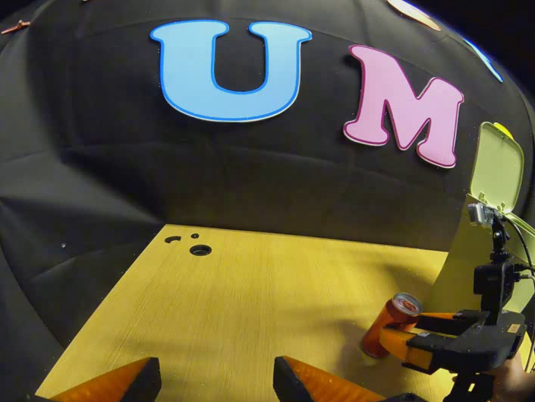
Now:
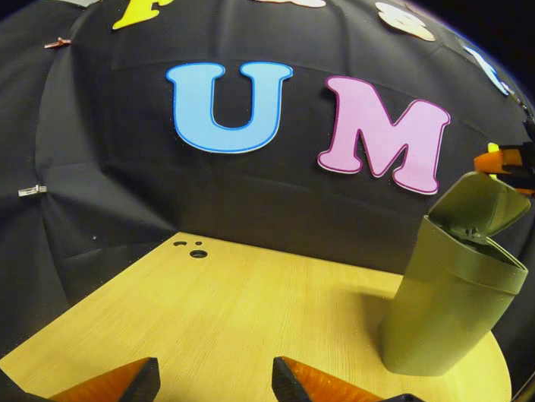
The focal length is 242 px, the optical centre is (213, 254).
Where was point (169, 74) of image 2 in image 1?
[155, 34]
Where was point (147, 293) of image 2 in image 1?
[162, 319]
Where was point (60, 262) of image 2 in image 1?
[28, 284]
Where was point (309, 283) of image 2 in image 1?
[342, 273]
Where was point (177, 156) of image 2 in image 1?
[166, 131]
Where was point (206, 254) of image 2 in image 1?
[209, 249]
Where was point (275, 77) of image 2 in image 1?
[292, 39]
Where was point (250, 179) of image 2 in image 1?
[263, 154]
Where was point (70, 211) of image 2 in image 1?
[28, 217]
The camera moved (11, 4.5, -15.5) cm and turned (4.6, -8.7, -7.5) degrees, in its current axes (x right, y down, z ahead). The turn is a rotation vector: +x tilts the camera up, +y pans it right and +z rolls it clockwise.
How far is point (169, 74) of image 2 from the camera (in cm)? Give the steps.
In image 1: (155, 34)
Lens distortion: too large to triangulate
Estimated depth ≈ 50.0 cm
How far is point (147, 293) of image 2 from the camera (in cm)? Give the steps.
In image 1: (162, 319)
Lens distortion: too large to triangulate
Estimated depth ≈ 55.4 cm
